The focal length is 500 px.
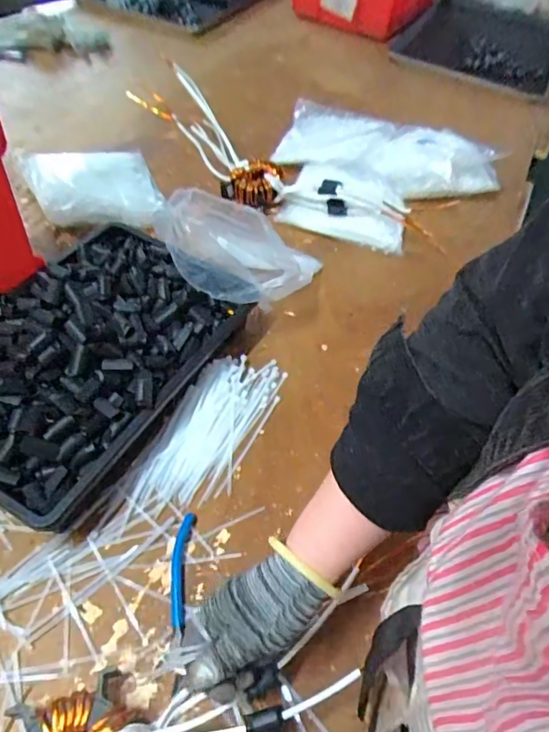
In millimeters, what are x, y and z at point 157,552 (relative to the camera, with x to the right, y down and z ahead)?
(-113, 181, 481)

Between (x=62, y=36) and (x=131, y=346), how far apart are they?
0.860 metres

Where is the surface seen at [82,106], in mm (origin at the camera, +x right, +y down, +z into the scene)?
(-370, -499, 974)

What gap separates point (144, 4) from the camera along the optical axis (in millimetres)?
1165

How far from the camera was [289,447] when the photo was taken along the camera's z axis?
57.4 cm

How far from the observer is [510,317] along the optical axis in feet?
0.937

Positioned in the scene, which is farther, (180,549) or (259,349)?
(259,349)

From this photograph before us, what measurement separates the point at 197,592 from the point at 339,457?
21.7cm

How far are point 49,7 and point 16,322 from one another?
131.2cm

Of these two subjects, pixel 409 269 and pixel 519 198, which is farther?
pixel 519 198

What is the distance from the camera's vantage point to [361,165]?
2.845ft

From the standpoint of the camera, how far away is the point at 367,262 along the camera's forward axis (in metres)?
0.788

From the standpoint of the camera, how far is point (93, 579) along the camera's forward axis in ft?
1.515

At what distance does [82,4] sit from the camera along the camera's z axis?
3.766ft

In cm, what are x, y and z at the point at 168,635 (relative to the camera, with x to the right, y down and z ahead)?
(-9.4, 23.9, 44.1)

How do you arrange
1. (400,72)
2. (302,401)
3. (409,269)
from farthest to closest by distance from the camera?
1. (400,72)
2. (409,269)
3. (302,401)

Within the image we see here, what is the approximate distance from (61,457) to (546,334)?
413mm

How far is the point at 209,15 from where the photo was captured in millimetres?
1271

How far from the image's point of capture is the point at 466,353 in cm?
30.6

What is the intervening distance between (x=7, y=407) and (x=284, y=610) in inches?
12.61

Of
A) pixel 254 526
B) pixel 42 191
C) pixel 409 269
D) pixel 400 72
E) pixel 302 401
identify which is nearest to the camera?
pixel 254 526

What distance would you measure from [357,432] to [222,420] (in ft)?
0.828

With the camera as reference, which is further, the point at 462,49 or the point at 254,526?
the point at 462,49
